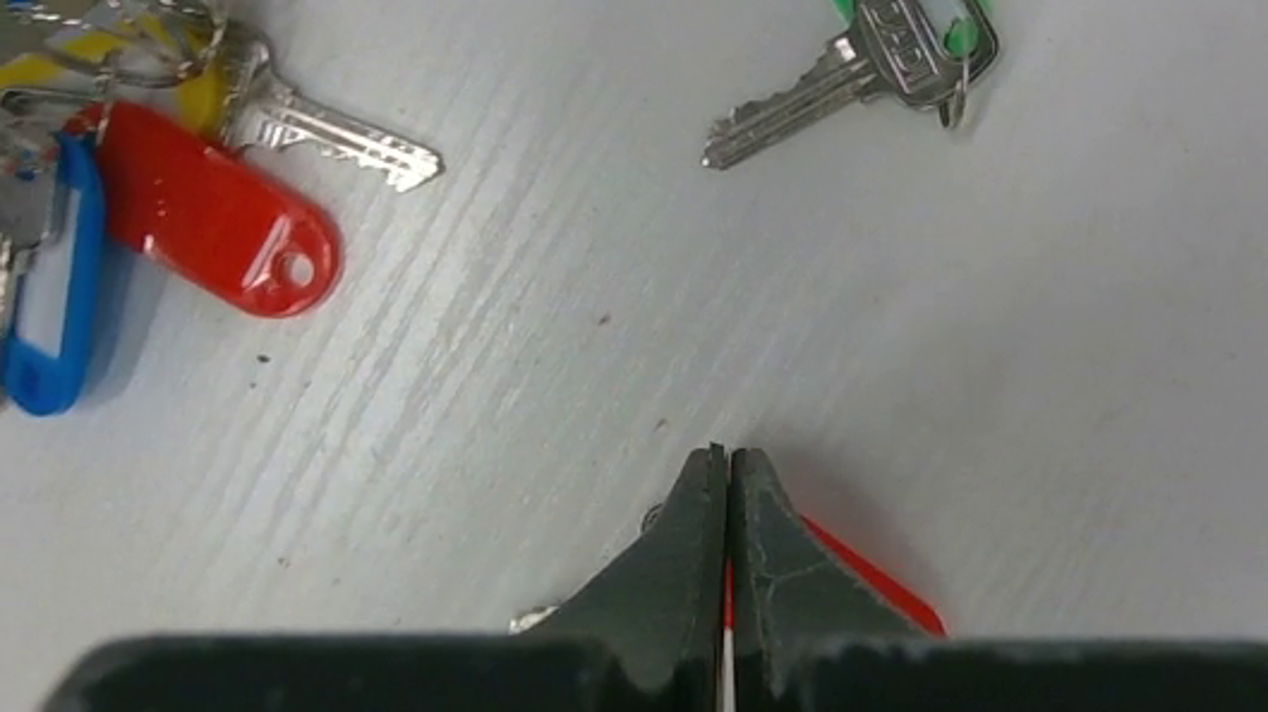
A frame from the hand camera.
The span of the red-tagged key at (185, 202) along its longest direction is 4.4 cm.
